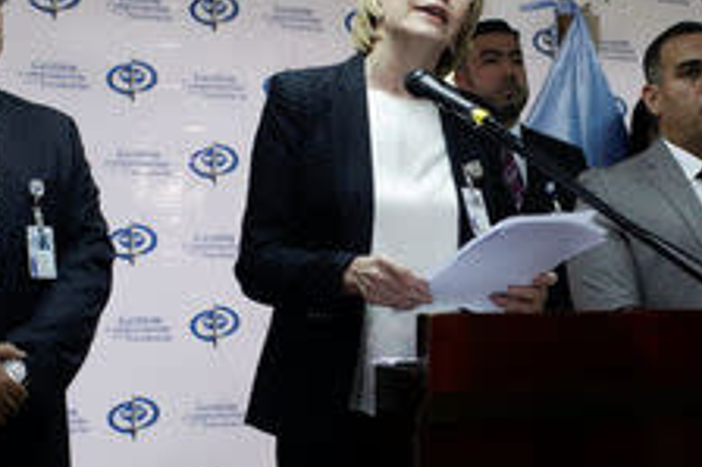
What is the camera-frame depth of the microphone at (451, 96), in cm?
181.7
